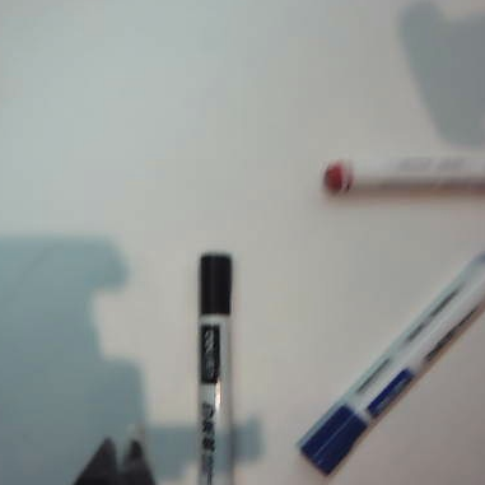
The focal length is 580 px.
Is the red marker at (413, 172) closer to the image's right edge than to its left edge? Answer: yes
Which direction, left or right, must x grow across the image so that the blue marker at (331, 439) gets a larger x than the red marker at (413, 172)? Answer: left
